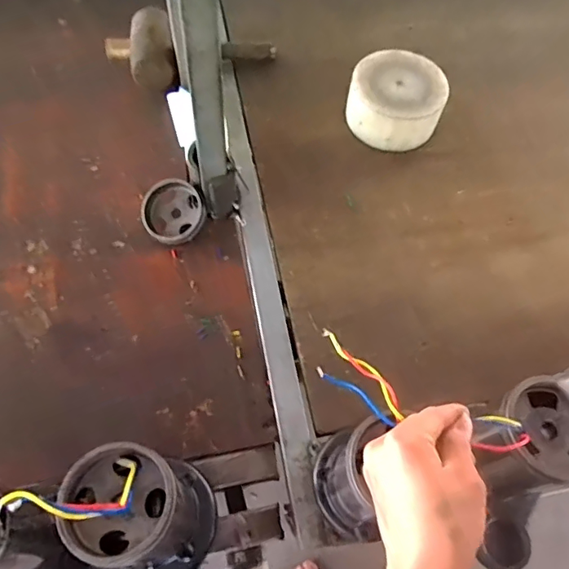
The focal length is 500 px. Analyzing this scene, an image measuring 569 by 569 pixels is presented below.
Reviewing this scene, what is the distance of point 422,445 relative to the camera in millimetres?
334

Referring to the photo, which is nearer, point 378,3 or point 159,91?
point 159,91

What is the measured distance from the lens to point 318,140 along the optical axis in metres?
0.814

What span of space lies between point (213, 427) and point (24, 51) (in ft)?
2.475

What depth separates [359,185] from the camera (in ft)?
2.556

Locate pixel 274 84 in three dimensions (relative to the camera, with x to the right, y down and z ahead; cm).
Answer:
(-1.8, -34.6, 86.0)

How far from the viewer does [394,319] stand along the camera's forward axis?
2.216 ft

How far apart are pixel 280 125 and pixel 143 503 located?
0.618 meters

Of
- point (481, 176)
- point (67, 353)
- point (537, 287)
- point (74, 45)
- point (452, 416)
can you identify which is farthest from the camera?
point (74, 45)

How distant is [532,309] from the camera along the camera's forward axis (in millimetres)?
698

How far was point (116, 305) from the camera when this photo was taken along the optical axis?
0.689m

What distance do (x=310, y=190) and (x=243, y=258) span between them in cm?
15.7

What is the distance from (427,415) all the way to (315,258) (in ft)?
1.222

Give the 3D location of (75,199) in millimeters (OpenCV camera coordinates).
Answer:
(-320, -130, 761)

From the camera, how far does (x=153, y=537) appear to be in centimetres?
38.6

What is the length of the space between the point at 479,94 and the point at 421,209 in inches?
10.37

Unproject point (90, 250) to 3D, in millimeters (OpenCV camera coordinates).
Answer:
(-282, -49, 722)

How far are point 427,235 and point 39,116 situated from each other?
672mm

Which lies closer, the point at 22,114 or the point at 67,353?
the point at 67,353

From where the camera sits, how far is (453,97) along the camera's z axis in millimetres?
862

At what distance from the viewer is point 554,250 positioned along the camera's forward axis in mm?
740

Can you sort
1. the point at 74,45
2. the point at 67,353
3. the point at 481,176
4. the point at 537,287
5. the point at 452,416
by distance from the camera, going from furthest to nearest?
1. the point at 74,45
2. the point at 481,176
3. the point at 537,287
4. the point at 67,353
5. the point at 452,416

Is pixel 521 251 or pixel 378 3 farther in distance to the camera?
pixel 378 3
